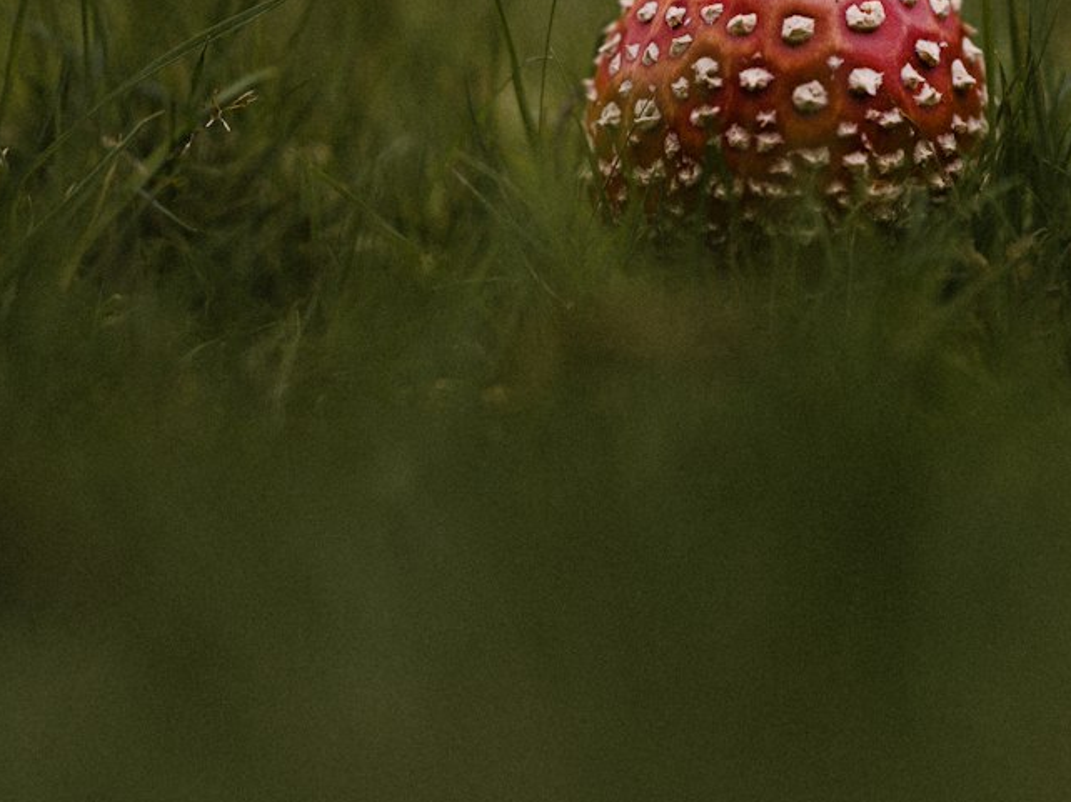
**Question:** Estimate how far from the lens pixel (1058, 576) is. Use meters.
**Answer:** About 0.49 m.

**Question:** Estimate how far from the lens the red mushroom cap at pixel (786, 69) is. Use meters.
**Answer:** About 0.62 m.

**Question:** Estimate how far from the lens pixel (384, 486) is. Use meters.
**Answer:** About 0.51 m.

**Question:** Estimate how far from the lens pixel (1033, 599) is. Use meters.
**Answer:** About 0.49 m.

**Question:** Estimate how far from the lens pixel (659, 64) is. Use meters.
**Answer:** About 0.62 m.

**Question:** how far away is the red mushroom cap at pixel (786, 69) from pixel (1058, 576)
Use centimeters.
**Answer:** About 16 cm.

